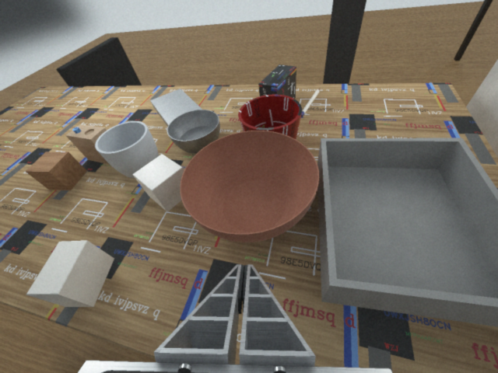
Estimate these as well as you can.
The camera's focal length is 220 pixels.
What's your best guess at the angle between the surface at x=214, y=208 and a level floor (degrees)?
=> 44
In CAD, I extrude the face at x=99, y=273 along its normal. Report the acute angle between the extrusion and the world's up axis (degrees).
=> 90
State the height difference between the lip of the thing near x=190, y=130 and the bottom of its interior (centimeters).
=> 3
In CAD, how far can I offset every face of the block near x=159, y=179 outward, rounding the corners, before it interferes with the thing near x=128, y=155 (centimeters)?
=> 4
